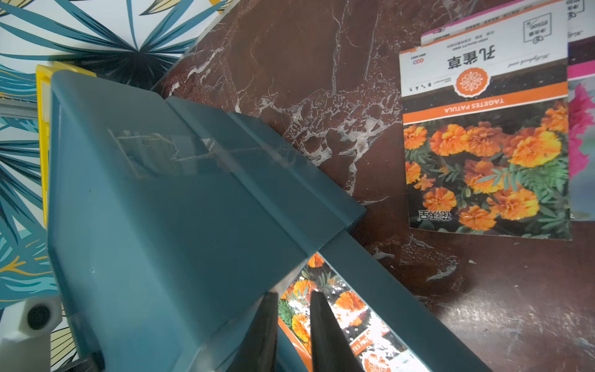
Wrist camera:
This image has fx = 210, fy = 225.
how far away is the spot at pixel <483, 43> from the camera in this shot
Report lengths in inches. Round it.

Roughly 7 inches.

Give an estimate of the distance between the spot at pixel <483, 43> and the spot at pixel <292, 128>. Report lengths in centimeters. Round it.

They're about 21 centimeters apart.

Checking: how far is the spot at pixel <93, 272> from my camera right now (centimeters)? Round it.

Around 15 centimeters.

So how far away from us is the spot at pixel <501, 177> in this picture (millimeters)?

Estimated at 184 millimeters.

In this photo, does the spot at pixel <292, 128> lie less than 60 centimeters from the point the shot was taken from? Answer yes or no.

yes

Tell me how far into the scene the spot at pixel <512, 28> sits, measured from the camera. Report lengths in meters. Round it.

0.18 meters from the camera.

